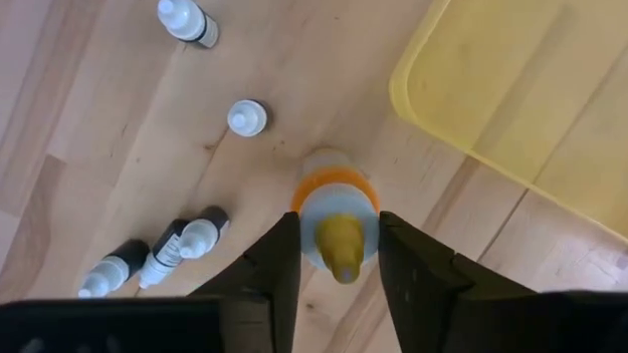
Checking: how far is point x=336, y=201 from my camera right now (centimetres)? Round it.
about 10 cm
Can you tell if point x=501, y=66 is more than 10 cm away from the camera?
yes
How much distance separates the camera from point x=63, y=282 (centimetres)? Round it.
about 21 cm
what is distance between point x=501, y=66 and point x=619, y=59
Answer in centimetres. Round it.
about 7 cm
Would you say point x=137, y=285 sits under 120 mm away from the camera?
no
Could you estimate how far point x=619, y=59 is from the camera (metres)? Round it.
about 0.18 m
